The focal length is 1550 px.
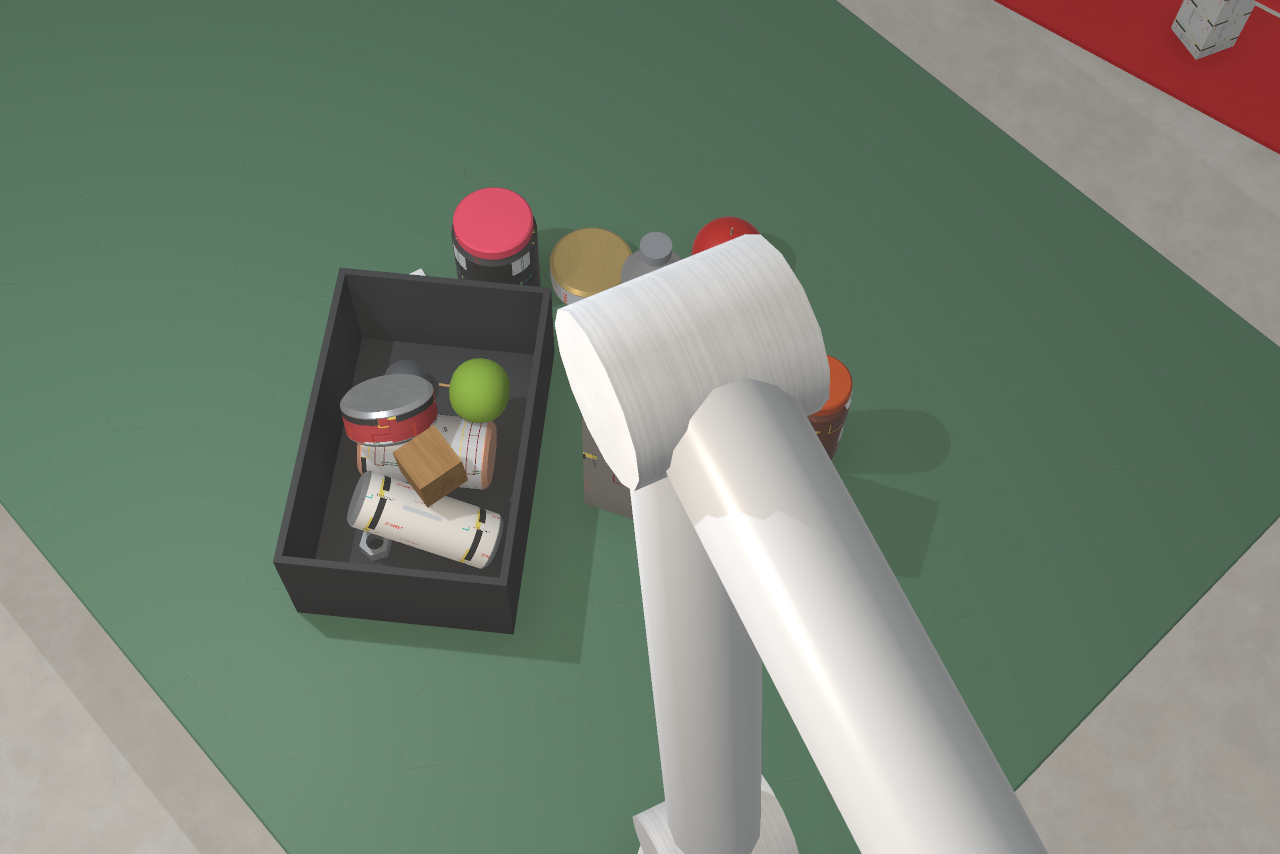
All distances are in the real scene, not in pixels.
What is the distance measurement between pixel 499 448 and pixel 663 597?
0.67m

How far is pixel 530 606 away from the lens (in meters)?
1.43

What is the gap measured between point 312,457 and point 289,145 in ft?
1.43

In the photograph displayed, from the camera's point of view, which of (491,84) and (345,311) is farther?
(491,84)

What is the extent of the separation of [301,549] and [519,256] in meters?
0.34

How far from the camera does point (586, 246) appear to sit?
1.57m

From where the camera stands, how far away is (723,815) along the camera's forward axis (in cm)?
107.3

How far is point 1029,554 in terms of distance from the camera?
1.46 meters

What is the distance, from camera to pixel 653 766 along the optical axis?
53.66 inches

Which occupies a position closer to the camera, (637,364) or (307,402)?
(637,364)

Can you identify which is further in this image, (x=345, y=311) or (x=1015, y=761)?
(x=345, y=311)

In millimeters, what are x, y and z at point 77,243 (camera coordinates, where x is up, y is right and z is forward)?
(190, -582, 1603)

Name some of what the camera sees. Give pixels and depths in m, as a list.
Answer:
- can [423,524]: 1.384 m
- block [430,466]: 1.356 m

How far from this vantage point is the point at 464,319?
4.929 feet

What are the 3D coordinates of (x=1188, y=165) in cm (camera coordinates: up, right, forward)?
(42.2, 88.5, 249.8)

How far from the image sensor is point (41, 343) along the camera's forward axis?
1547 millimetres

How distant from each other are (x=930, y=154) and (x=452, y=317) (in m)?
0.56

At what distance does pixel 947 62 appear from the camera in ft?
8.48
